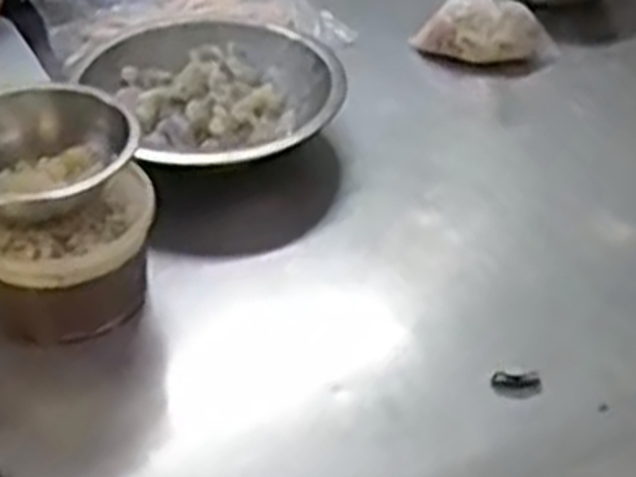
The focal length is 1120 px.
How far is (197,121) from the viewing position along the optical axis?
41.19 inches

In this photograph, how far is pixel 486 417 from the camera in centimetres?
79.6

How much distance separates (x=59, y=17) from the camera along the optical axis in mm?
1276

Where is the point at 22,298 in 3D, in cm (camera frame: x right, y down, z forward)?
(-22.3, 4.5, 82.6)

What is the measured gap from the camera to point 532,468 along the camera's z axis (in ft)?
2.479

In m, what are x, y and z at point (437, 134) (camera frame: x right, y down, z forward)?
(0.115, -0.100, 1.110)

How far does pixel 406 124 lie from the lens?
1.114 metres

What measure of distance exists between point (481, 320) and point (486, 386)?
0.273 ft

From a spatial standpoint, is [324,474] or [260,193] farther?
[260,193]

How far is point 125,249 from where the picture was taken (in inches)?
31.88

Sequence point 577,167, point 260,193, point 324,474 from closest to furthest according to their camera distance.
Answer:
point 324,474
point 260,193
point 577,167

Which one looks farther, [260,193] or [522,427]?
[260,193]

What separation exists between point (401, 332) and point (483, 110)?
361 millimetres

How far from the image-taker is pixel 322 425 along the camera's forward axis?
777mm

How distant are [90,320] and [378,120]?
1.291 feet

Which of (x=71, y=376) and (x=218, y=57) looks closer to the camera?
(x=71, y=376)

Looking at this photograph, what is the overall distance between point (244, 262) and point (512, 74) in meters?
0.432

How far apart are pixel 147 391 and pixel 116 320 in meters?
0.076

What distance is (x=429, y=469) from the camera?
2.472ft

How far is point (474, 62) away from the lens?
119.4 cm

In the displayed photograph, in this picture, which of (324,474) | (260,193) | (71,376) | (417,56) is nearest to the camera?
(324,474)

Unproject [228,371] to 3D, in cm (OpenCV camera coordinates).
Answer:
(-6.6, 9.8, 81.6)

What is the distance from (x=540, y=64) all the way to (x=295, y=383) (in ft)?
1.813
